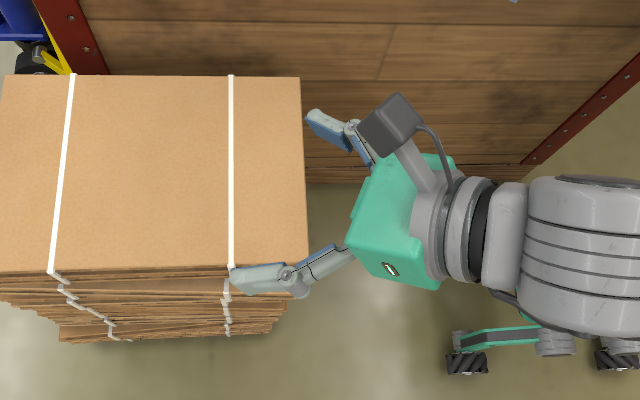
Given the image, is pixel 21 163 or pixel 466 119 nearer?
pixel 21 163

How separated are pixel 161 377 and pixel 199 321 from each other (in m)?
0.303

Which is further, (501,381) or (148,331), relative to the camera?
(501,381)

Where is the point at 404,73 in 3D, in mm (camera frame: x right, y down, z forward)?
(177, -265, 1138)

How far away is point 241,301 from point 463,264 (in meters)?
0.783

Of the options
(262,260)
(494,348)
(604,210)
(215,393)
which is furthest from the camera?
(494,348)

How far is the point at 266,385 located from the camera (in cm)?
146.1

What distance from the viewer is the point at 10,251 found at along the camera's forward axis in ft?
2.603

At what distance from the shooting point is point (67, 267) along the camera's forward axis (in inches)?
31.26

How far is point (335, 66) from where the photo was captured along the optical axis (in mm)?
1097

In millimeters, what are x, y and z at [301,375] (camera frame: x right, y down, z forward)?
(-50, 478, 1479)

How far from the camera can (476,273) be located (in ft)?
1.017

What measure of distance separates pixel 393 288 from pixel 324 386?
1.117ft

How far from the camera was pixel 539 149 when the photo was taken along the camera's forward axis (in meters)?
1.534

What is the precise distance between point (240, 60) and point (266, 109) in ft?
0.629

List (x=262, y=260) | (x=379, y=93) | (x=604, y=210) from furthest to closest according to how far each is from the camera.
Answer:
1. (x=379, y=93)
2. (x=262, y=260)
3. (x=604, y=210)

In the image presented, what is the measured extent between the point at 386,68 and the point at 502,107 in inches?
14.15

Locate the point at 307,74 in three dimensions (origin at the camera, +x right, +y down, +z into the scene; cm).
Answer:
(-2.6, -25.8, 111.7)

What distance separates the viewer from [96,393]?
4.627 feet

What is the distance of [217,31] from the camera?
970 millimetres

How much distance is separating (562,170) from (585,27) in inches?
33.32

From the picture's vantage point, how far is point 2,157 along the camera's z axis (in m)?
0.842

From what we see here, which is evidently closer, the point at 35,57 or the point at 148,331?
the point at 148,331
